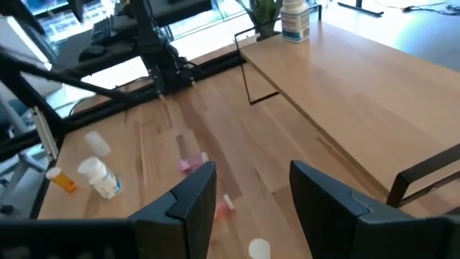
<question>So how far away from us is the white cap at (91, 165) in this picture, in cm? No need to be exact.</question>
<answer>42</answer>
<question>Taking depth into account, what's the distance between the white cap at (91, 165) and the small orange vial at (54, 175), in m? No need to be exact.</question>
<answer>0.12</answer>
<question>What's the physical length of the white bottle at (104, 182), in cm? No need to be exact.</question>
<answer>9</answer>
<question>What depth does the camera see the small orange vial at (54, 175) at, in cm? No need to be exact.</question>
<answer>47</answer>
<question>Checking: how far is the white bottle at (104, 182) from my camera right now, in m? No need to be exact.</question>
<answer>0.44</answer>
